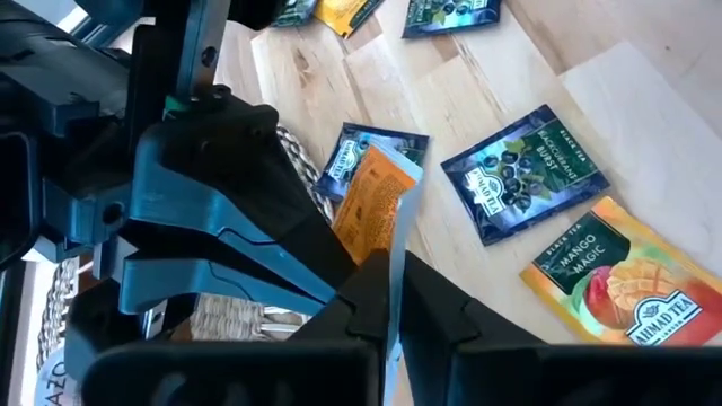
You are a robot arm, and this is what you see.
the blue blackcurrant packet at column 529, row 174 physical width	7.4 centimeters.
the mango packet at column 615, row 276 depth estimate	18.5 centimeters.
